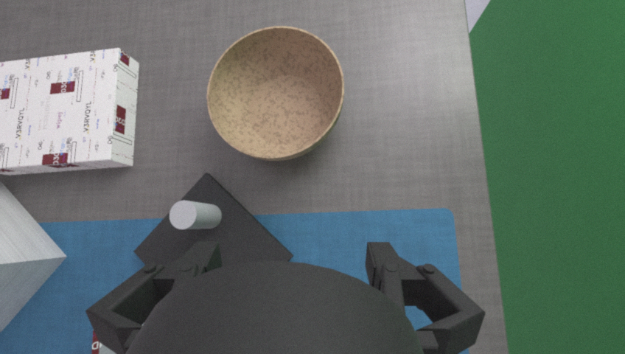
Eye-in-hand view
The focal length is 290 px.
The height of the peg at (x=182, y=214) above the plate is 4.9 centimetres.
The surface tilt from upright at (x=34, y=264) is 0 degrees.
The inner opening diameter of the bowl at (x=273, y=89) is 12.2 centimetres.
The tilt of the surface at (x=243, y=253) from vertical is 90 degrees.
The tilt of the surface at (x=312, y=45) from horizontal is 81 degrees.
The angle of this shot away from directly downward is 12 degrees.
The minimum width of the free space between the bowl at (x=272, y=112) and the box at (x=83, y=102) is 11.1 centimetres.
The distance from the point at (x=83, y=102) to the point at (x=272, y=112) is 19.8 centimetres.
